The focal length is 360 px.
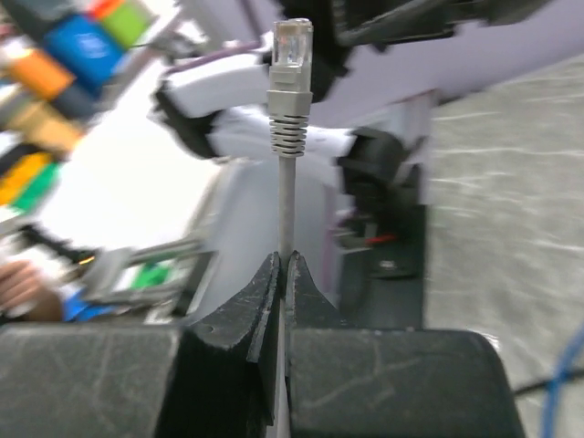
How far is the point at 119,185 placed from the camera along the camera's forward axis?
2.172 m

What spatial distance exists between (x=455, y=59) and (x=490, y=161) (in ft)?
0.741

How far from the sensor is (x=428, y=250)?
0.467 meters

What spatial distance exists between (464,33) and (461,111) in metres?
0.125

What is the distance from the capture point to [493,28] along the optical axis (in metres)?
0.560

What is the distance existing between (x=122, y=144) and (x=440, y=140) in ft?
6.986

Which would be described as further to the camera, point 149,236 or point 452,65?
point 149,236

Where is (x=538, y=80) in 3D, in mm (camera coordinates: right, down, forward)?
(363, -206, 536)

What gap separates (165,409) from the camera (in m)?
0.030

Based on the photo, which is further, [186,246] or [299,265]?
[186,246]

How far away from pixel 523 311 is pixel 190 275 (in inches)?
23.27

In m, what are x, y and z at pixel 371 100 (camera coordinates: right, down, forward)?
(0.148, -0.235, 0.724)

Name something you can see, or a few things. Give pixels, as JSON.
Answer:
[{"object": "thin grey cable", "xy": [285, 210]}]

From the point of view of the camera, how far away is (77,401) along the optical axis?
3.0 centimetres

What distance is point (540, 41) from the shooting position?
0.554 metres

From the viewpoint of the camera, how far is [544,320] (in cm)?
34.4

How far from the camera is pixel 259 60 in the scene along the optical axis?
0.352 m

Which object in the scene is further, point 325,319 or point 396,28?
point 396,28
